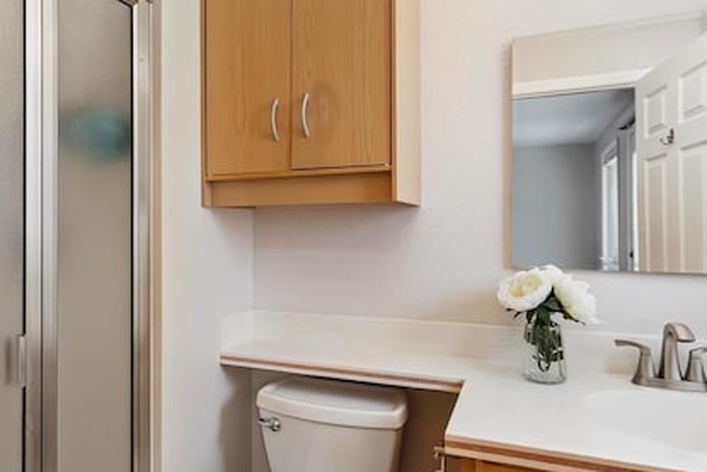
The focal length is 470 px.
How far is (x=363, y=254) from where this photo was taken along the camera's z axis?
1616mm

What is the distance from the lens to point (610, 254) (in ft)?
4.43

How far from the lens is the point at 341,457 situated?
1.35 meters

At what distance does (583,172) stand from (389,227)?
588mm

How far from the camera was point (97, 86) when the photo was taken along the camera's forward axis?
45.1 inches

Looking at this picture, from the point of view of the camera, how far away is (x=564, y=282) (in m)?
1.24

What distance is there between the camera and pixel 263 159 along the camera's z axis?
1.40m

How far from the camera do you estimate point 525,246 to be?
1.42 meters

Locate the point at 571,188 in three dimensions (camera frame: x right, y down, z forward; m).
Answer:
(0.62, -0.14, 1.39)

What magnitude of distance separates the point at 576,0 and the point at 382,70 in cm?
60

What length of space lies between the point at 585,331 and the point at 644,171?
46 cm

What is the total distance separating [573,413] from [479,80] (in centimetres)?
95

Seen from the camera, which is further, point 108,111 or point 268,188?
point 268,188

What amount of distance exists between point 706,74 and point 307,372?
1.33m

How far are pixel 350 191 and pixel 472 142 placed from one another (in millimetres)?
423

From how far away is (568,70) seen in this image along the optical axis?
1.37 metres

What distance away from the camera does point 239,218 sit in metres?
1.66

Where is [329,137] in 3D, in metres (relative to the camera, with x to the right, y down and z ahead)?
(-0.07, -0.28, 1.33)

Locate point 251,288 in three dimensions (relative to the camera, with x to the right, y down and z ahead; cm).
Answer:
(-38, 19, 174)

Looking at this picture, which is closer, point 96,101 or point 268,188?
point 96,101

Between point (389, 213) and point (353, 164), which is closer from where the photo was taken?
point (353, 164)
